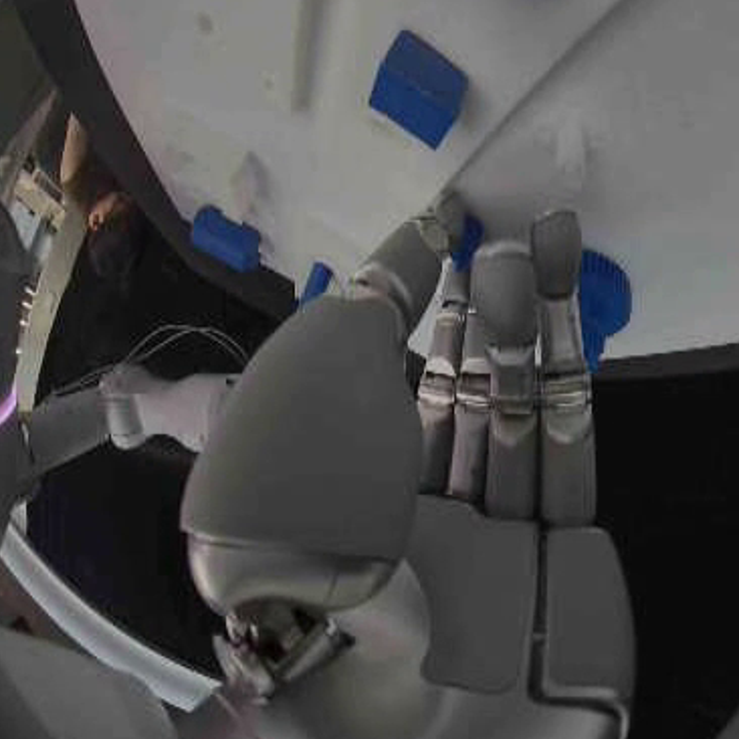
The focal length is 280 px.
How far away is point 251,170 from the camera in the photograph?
13.9cm

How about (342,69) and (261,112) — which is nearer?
(342,69)

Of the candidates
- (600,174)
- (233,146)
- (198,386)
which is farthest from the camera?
(198,386)

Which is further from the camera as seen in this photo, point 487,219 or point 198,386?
point 198,386

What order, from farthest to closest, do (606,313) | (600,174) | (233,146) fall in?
(233,146), (606,313), (600,174)

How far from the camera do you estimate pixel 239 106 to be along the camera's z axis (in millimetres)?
98

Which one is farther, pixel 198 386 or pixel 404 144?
pixel 198 386

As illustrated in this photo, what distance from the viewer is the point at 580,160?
0.171ft

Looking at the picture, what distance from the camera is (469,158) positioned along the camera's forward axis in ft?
0.272

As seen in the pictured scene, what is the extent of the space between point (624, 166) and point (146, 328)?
1.373 meters

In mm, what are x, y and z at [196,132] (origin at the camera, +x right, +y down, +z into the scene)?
(-104, -106, 118)

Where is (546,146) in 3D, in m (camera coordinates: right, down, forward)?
(0.056, -0.056, 0.064)

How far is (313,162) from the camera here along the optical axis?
0.118 metres

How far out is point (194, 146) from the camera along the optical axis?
0.121m

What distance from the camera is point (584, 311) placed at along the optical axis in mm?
98

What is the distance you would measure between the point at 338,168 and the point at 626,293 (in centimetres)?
14.2

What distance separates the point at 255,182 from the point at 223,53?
0.081 m

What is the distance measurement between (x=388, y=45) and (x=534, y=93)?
1.68 inches

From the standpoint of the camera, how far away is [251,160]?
13.2 centimetres

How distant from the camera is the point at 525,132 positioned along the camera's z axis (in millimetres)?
63

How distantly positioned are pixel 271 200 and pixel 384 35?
0.138 metres

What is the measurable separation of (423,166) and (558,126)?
50 millimetres

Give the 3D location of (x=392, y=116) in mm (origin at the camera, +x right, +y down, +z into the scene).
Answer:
(5, -51, 56)
